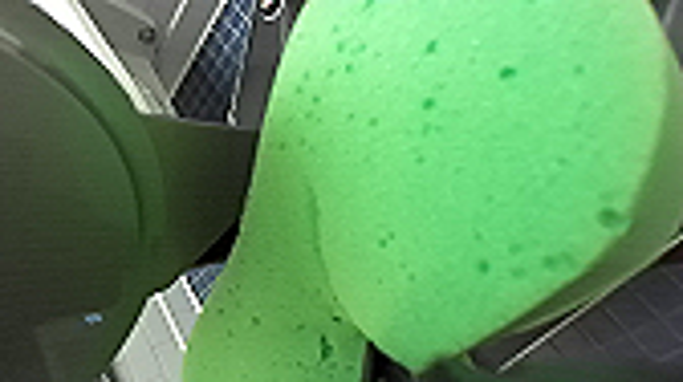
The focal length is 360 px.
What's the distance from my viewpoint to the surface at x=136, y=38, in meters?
0.975 m.
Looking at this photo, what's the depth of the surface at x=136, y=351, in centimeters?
95.2 cm.
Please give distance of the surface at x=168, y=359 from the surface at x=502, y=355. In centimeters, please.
90.6 cm.
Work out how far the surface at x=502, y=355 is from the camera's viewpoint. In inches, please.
15.6 in.
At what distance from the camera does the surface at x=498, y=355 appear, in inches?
15.7 in.
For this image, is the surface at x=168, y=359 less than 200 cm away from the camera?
Yes.
